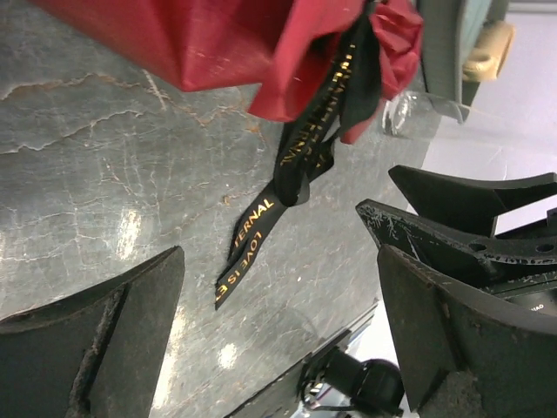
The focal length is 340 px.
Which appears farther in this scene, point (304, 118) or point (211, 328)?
point (211, 328)

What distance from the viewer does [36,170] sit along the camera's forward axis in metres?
0.140

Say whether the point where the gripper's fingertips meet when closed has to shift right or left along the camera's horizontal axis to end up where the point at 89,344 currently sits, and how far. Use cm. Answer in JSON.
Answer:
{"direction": "left", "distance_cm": 4.3}

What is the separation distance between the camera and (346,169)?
0.415 meters

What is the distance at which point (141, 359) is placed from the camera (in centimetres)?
10.6

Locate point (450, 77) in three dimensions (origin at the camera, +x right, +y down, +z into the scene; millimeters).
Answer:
(244, -194, 493)

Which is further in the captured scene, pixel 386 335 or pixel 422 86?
pixel 386 335

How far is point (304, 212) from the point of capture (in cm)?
35.8

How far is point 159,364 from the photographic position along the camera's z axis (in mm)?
121

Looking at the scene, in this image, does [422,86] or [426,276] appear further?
[422,86]

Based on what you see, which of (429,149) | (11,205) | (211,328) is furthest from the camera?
(429,149)

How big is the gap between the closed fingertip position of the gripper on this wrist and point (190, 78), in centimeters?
8.7

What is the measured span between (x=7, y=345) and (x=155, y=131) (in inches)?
5.61

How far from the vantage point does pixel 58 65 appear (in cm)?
13.4

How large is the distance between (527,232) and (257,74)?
22.0cm

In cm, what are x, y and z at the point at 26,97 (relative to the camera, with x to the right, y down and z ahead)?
(-9.8, -4.3, 12.9)

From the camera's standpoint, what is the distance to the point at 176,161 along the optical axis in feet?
0.648

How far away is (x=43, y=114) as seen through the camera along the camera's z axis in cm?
13.5

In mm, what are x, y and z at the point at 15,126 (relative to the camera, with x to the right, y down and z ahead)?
(-103, -32, 129)

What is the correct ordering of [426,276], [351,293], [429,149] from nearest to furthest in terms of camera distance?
[426,276], [351,293], [429,149]

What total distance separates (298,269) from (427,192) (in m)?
0.170

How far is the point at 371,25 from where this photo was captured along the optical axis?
0.236 meters

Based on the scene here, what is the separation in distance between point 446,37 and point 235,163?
0.354 m

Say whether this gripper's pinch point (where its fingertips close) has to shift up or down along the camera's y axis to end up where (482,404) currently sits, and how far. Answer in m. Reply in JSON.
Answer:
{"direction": "down", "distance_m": 0.024}

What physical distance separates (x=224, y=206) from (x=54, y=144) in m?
0.121

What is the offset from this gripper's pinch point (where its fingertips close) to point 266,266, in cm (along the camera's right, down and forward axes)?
(-1.4, 3.6, 18.0)

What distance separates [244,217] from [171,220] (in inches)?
2.75
